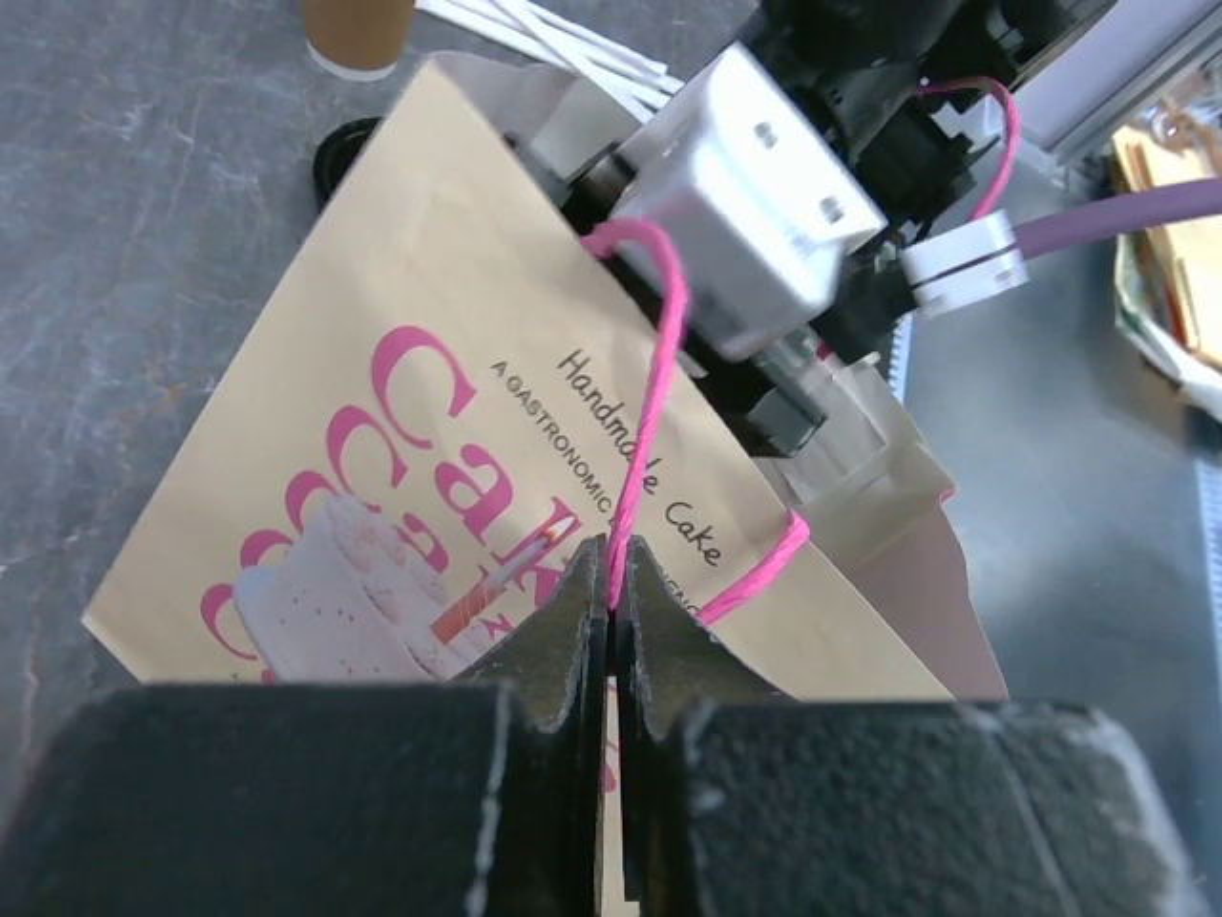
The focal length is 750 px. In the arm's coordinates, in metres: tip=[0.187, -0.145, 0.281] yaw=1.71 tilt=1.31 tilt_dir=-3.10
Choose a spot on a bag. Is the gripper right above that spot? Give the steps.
Bag: at (344, 383)
Going straight down, the gripper lands at: (455, 700)
Error right in the picture ~ -0.059 m
Error up in the picture ~ 0.050 m
Picture right, in the arm's axes = (cos(yaw), sin(yaw)) = (cos(1.71), sin(1.71)) = (-0.139, 0.990)
Picture up, in the arm's axes = (-sin(yaw), cos(yaw)) = (-0.990, -0.139)
Move = error right * picture right + error up * picture up = -0.059 * (-0.139, 0.990) + 0.050 * (-0.990, -0.139) = (-0.041, -0.065) m
Goal = tip + move = (0.187, -0.145) + (-0.041, -0.065) = (0.146, -0.210) m
Length of the move = sqrt((-0.041)**2 + (-0.065)**2) = 0.077 m
Lined up (within 0.02 m)? 0.077 >= 0.02, so no
